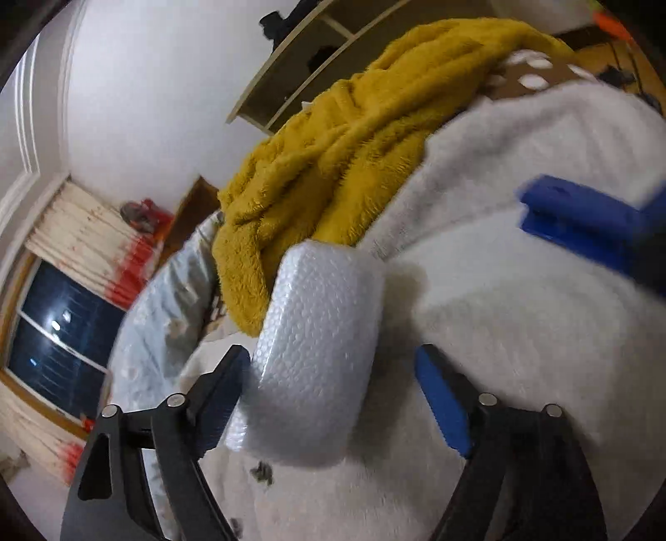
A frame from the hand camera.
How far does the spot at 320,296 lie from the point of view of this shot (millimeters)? 99
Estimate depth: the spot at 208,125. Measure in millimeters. 1241
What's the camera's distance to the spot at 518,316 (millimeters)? 74
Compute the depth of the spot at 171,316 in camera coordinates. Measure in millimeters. 456
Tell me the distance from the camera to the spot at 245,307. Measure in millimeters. 180
